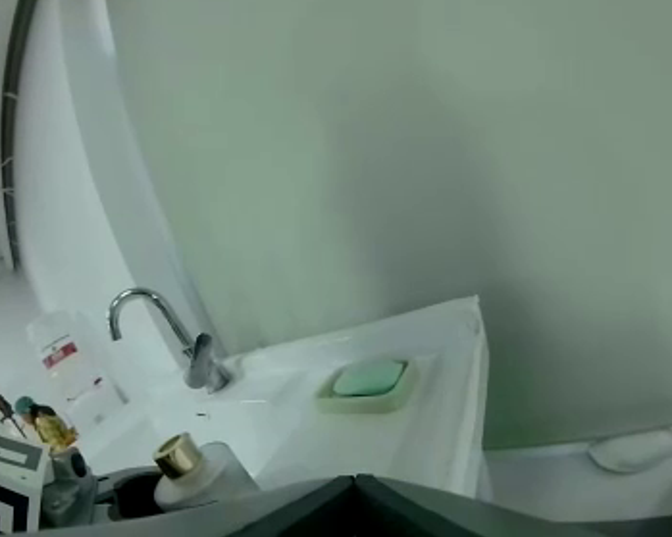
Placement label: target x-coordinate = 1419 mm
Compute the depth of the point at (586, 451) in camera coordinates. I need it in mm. 367 mm.
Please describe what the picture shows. The picture shows a tilted, wide-angle view of a white washbasin with a chrome tap, a green soap dish and several containers, set against a pale green wall.
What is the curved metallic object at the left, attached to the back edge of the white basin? It is a chrome tap with a curved spout.
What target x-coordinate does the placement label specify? The label specifies a target x-coordinate of 1419 mm.
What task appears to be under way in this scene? Possibly tidying a washbasin area
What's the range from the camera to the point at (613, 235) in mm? 320 mm.
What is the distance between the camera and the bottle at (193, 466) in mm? 157 mm.
